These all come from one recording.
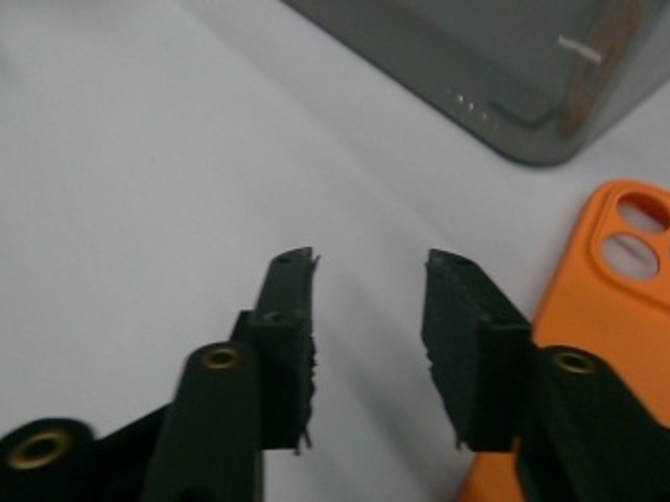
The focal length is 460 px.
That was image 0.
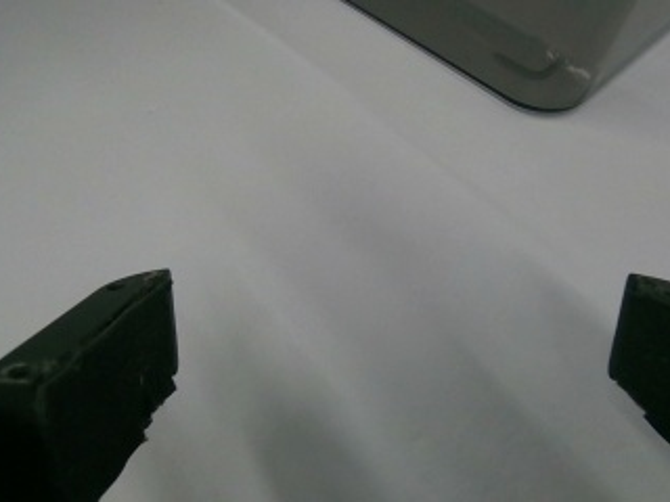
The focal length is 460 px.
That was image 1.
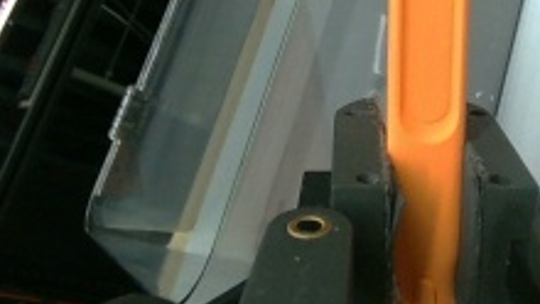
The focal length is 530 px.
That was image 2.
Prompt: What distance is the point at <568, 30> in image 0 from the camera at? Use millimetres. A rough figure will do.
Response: Approximately 212 millimeters

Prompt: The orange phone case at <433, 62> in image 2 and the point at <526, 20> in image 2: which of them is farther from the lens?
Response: The point at <526, 20> in image 2

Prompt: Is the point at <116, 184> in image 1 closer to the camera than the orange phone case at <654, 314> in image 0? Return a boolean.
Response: False

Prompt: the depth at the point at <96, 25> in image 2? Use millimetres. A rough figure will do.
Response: Approximately 1547 millimeters

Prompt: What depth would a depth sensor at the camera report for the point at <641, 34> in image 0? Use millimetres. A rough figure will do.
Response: Approximately 127 millimeters

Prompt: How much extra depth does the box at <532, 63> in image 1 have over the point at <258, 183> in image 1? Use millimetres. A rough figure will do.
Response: Approximately 27 millimeters

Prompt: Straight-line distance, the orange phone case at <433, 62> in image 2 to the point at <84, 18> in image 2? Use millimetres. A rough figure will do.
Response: Approximately 1113 millimeters

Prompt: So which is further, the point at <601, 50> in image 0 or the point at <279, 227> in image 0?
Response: The point at <279, 227> in image 0

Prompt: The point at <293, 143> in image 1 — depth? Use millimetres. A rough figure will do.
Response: Approximately 164 millimeters

